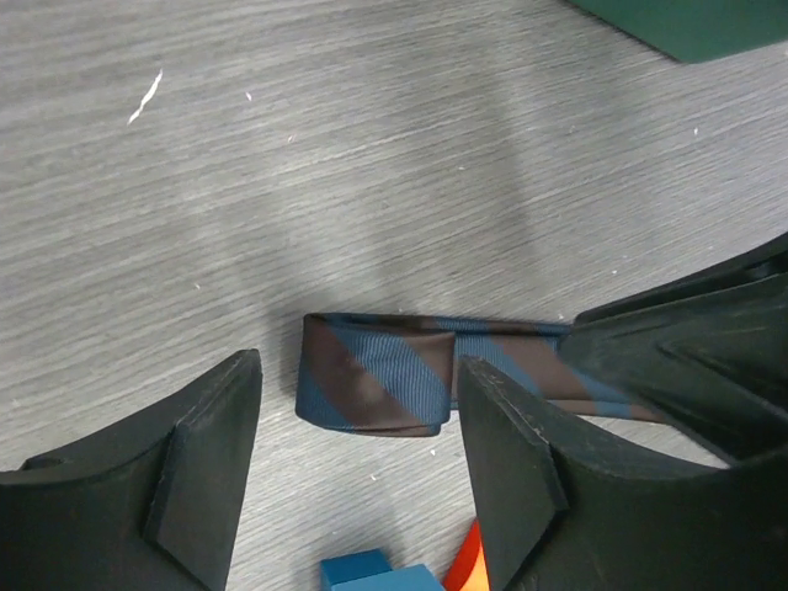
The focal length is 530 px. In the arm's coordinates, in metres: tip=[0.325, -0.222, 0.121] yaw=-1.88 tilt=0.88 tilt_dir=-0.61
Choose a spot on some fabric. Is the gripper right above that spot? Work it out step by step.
Fabric: at (378, 360)
Where the gripper would land: (282, 327)
Offset right in the image ≈ 0.034 m
Offset up in the image ≈ -0.012 m
Image right, in the arm's axes = (cos(yaw), sin(yaw)) = (cos(-1.88), sin(-1.88)) = (-0.304, -0.953)
Image up, in the arm's axes = (-sin(yaw), cos(yaw)) = (0.953, -0.304)
Move = offset right × image right + offset up × image up = 0.034 × (-0.304, -0.953) + (-0.012) × (0.953, -0.304) = (-0.022, -0.029) m
New position = tip + move = (0.325, -0.222) + (-0.022, -0.029) = (0.303, -0.251) m
Length of the move = √((-0.022)² + (-0.029)²) = 0.036 m
Lined up (within 0.02 m)? 0.036 ≥ 0.02, so no
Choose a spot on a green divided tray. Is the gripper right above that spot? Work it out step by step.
Green divided tray: at (697, 30)
Where the gripper would land: (282, 327)
Offset right in the image ≈ 0.205 m
Offset up in the image ≈ 0.148 m
Image right, in the arm's axes = (cos(yaw), sin(yaw)) = (cos(-1.88), sin(-1.88)) = (-0.304, -0.953)
Image up, in the arm's axes = (-sin(yaw), cos(yaw)) = (0.953, -0.304)
Move = offset right × image right + offset up × image up = 0.205 × (-0.304, -0.953) + 0.148 × (0.953, -0.304) = (0.079, -0.240) m
New position = tip + move = (0.325, -0.222) + (0.079, -0.240) = (0.404, -0.462) m
Length of the move = √(0.079² + (-0.240)²) = 0.253 m
Lined up (within 0.02 m)? 0.253 ≥ 0.02, so no
